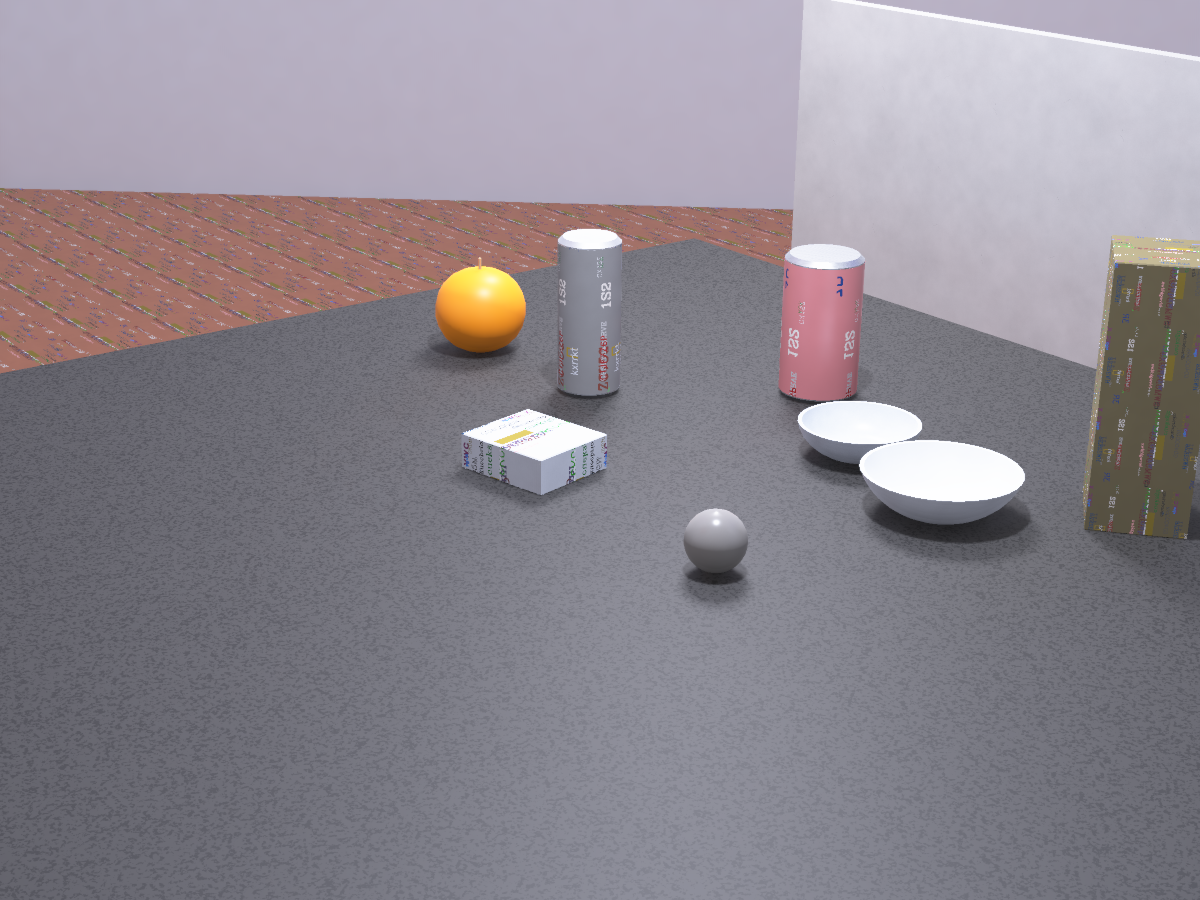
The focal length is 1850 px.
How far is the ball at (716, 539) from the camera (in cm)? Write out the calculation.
Actual size ~ 4.1 cm
Opposite edges: (716, 509), (716, 572)
Size in the image = 572 - 509 = 63 px
Distance from the camera = focal length * actual size / size in the image = 1850 * 4.1 / 63 = 120.4 cm
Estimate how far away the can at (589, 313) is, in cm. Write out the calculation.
Actual size ~ 13.9 cm
Opposite edges: (589, 229), (589, 397)
Size in the image = 397 - 229 = 168 px
Distance from the camera = focal length * actual size / size in the image = 1850 * 13.9 / 168 = 153.1 cm
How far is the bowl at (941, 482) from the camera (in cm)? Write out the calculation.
Actual size ~ 11.0 cm
Opposite edges: (864, 478), (1019, 487)
Size in the image = sqrt((1019 - 864)**2 + (487 - 478)**2) = 155 px
Distance from the camera = focal length * actual size / size in the image = 1850 * 11.0 / 155 = 131.3 cm
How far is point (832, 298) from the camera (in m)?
1.509
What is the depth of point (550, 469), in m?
1.356
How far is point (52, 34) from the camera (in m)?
5.066
